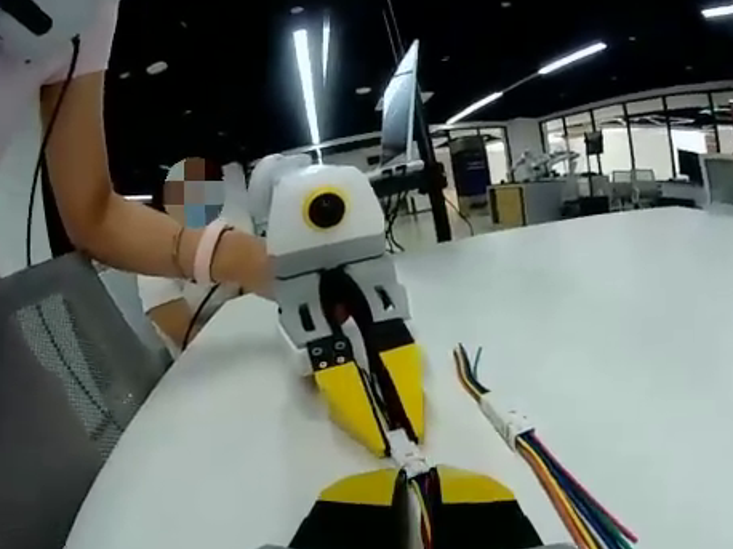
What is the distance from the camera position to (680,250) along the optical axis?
1.017 ft

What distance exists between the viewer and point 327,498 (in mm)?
78

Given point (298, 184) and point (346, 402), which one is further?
point (298, 184)

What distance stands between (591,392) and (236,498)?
0.18 metres

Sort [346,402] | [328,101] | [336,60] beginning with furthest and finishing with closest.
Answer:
[328,101] → [336,60] → [346,402]

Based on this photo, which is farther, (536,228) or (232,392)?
(536,228)

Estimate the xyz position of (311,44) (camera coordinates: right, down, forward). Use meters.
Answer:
(-0.636, -2.369, 2.850)

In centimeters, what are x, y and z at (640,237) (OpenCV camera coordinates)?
(42.7, -7.7, 40.6)

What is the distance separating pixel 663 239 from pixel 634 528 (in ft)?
1.68

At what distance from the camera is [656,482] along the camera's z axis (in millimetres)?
70

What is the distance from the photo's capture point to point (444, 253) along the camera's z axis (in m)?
0.53

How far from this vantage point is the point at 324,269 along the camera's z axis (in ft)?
0.72

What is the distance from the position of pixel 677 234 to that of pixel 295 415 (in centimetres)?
62.0

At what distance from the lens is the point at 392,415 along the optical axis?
15.0cm

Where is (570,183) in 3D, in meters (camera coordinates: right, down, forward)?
(2.946, -1.467, 4.255)

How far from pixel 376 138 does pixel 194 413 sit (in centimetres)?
605.8

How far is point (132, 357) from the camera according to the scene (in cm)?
27.5

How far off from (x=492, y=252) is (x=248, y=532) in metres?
0.46

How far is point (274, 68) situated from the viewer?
10.664 ft

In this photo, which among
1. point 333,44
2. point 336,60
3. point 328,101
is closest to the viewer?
point 333,44

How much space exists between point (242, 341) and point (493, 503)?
30.8cm

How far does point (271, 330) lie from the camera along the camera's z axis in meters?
0.35

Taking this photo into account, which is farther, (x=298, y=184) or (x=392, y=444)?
(x=298, y=184)
